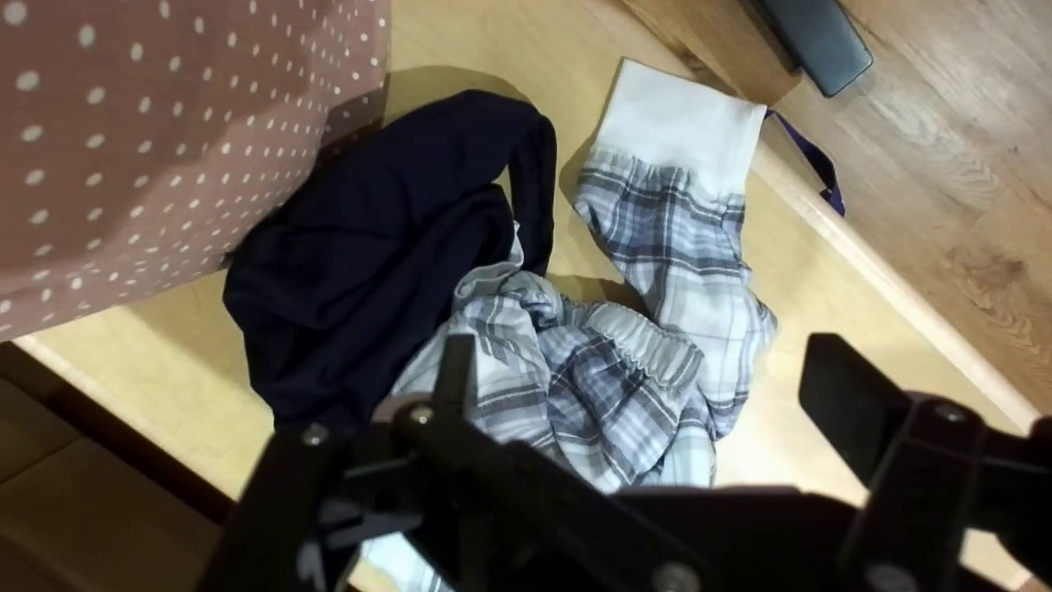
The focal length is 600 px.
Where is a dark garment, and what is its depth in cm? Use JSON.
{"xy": [348, 268], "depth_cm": 36.4}
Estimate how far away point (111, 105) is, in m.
0.163
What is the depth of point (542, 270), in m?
0.465
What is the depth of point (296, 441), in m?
0.105
